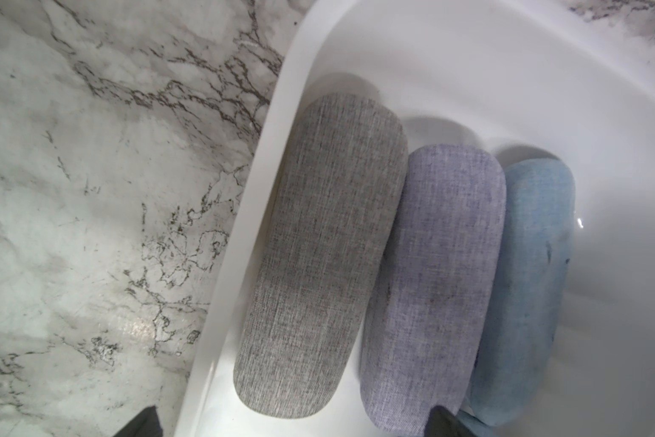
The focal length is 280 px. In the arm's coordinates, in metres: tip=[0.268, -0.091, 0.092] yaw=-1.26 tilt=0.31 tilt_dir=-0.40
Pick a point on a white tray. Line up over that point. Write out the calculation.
White tray: pixel (506, 68)
Going straight down, the gripper lands at: (266, 345)
Offset right in the image: about 0.096 m
Offset up in the image: about 0.114 m
Image right, in the arm's axes = (cos(yaw), sin(yaw)) = (cos(-1.26), sin(-1.26)) = (0.306, -0.952)
Image up, in the arm's axes = (-sin(yaw), cos(yaw)) = (0.952, 0.306)
Move = offset right * image right + offset up * image up = 0.096 * (0.306, -0.952) + 0.114 * (0.952, 0.306) = (0.138, -0.057) m
Goal = tip + move = (0.268, -0.091) + (0.138, -0.057) = (0.406, -0.148) m
Length of the move = sqrt(0.138^2 + (-0.057)^2) = 0.149 m
Lined up to begin with (within 0.02 m)? 0.149 >= 0.02, so no
